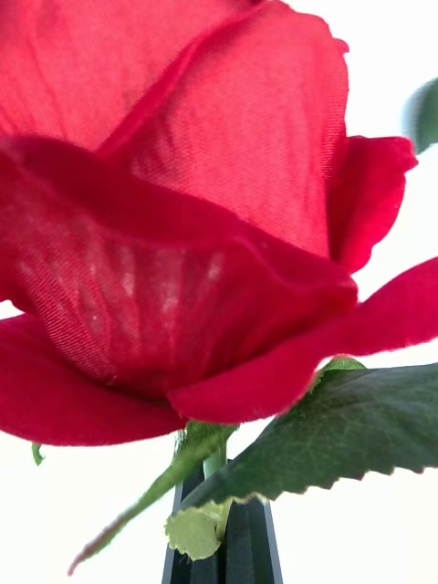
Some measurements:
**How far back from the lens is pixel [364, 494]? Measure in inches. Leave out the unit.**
8.7

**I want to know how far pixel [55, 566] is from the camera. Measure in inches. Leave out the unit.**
9.6

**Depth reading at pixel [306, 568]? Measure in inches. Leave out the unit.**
8.8

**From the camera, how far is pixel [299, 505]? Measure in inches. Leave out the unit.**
8.8

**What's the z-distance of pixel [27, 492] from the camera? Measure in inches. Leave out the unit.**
9.8

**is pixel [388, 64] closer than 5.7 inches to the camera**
nope

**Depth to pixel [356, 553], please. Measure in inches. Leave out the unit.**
8.6

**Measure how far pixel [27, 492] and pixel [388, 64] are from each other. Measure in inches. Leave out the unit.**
14.9

